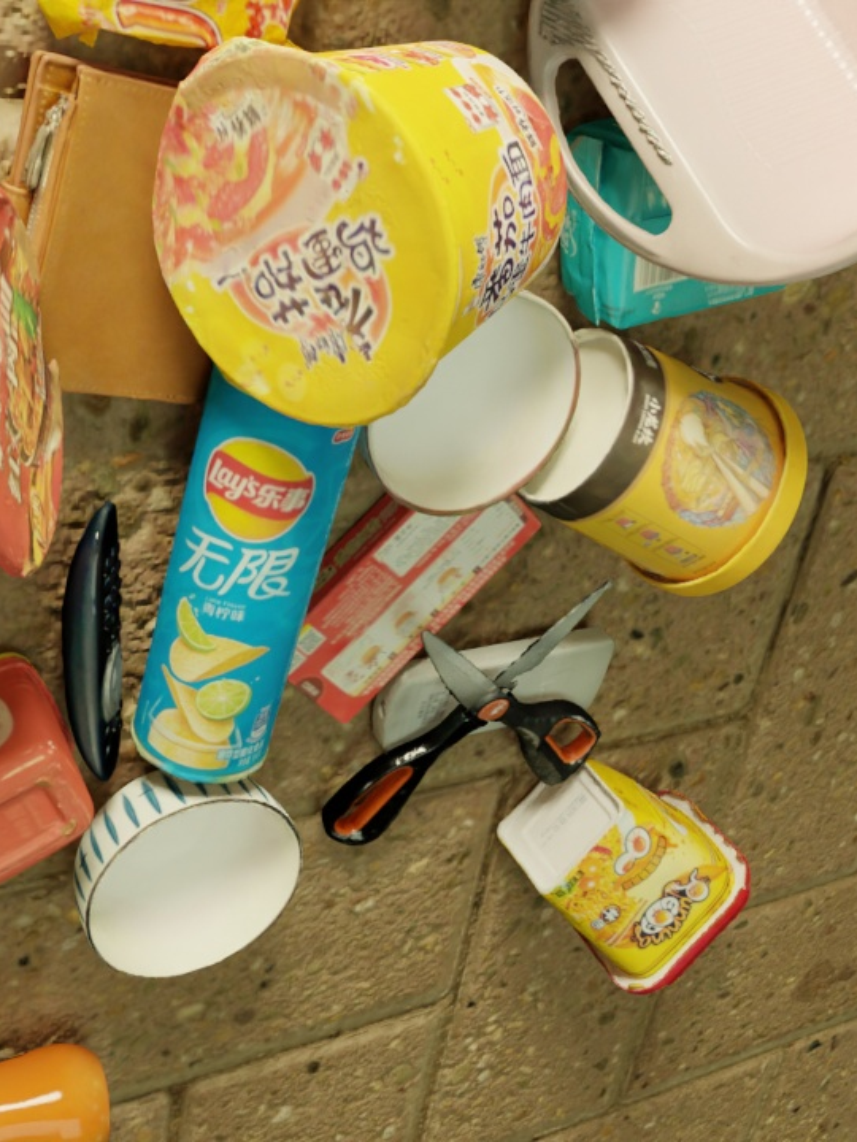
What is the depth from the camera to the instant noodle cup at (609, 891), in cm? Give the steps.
Opposite edges: (536, 784), (702, 951)
True size parallel to the image plane ~ 15.0 cm
Size in the image = sqrt((702 - 536)**2 + (951 - 784)**2) = 235 px
Focal length ~ 1460 px
Depth = focal length * true size / size in the image = 1460 * 15.0 / 235 = 93.2 cm
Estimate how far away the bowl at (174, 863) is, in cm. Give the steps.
Opposite edges: (74, 867), (301, 867)
True size parallel to the image plane ~ 11.8 cm
Size in the image = 301 - 74 = 227 px
Depth = focal length * true size / size in the image = 1460 * 11.8 / 227 = 75.9 cm
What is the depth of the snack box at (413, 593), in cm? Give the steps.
Opposite edges: (520, 499), (315, 703)
True size parallel to the image plane ~ 15.1 cm
Size in the image = sqrt((520 - 315)**2 + (703 - 499)**2) = 289 px
Depth = focal length * true size / size in the image = 1460 * 15.1 / 289 = 76.3 cm
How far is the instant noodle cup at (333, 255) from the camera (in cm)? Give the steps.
Opposite edges: (152, 216), (566, 216)
True size parallel to the image plane ~ 15.9 cm
Size in the image = 566 - 152 = 414 px
Depth = focal length * true size / size in the image = 1460 * 15.9 / 414 = 56.1 cm
